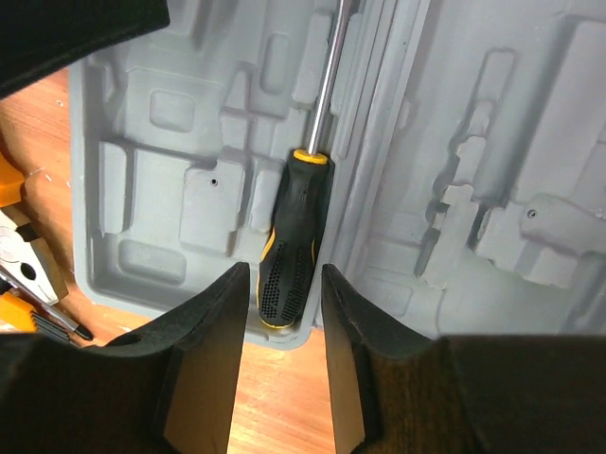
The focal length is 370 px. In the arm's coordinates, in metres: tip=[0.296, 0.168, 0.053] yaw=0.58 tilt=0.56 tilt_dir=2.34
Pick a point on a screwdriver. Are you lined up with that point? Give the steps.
Screwdriver: at (287, 265)
Spot straight below the gripper: (288, 262)
Offset right in the picture ≈ -0.001 m
Offset up in the picture ≈ -0.002 m
Picture right, in the arm's axes = (cos(yaw), sin(yaw)) = (cos(0.58), sin(0.58)) = (0.836, 0.548)
Picture up, in the arm's axes = (-sin(yaw), cos(yaw)) = (-0.548, 0.836)
Move = offset right · picture right + offset up · picture up = -0.001 · (0.836, 0.548) + (-0.002) · (-0.548, 0.836) = (0.000, -0.002) m
Target = tip + move = (0.296, 0.168) + (0.000, -0.002) = (0.296, 0.166) m
Distance to move = √(0.000² + (-0.002)²) = 0.002 m
Lined up (within 0.02 m)? 0.002 < 0.02, so yes
